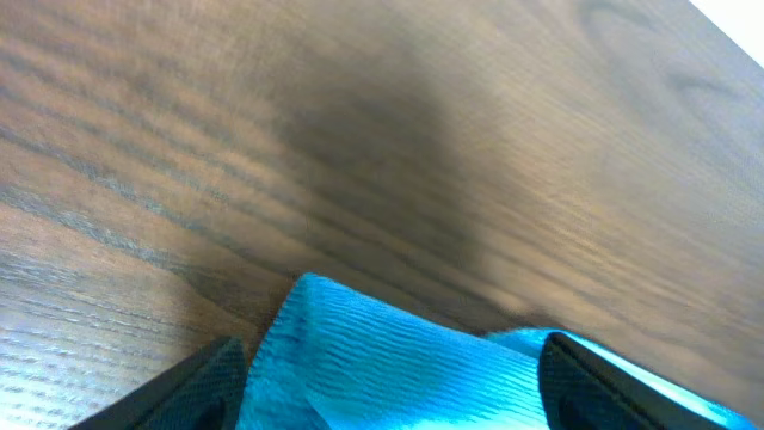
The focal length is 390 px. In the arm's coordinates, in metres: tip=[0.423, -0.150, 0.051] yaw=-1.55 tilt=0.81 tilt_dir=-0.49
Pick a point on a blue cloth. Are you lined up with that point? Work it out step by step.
Blue cloth: at (362, 368)
Where the gripper would land if lowered straight down: (325, 339)
Offset right in the image ≈ 0.013 m
Offset up in the image ≈ -0.009 m
Image right, in the arm's axes = (cos(yaw), sin(yaw)) = (cos(-1.55), sin(-1.55)) = (0.021, -1.000)
Image up, in the arm's axes = (-sin(yaw), cos(yaw)) = (1.000, 0.021)
Move = offset right × image right + offset up × image up = 0.013 × (0.021, -1.000) + (-0.009) × (1.000, 0.021) = (-0.009, -0.013) m
New position = tip + move = (0.423, -0.150) + (-0.009, -0.013) = (0.414, -0.163) m
Length of the move = √((-0.009)² + (-0.013)²) = 0.016 m
Lined up (within 0.02 m)? 0.016 < 0.02, so yes
